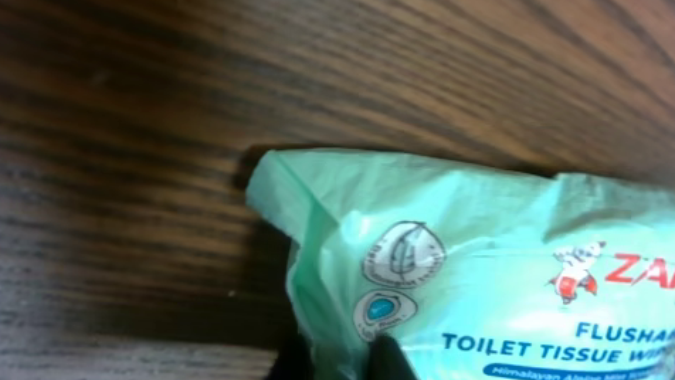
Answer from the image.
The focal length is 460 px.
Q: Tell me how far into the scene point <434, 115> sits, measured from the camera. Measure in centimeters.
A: 9.2
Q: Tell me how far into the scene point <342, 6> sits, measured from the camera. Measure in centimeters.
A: 7.7
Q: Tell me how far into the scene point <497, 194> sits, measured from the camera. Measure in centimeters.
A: 8.9
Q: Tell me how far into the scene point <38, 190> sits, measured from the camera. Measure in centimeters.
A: 7.2
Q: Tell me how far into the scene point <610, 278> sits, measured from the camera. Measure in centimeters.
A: 9.2
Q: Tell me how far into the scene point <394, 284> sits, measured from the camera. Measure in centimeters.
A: 8.2
